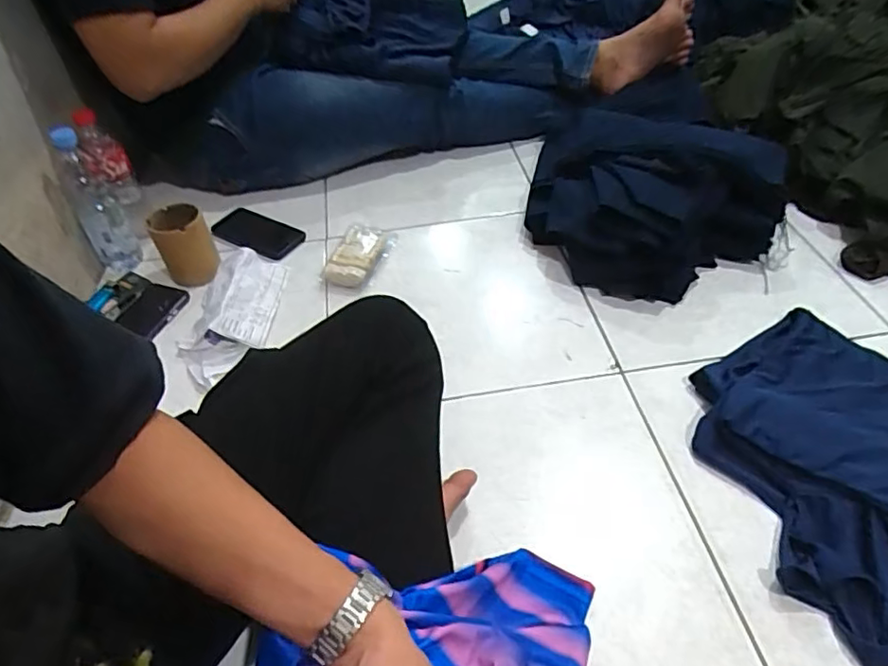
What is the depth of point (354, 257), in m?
0.93
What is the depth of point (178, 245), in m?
0.88
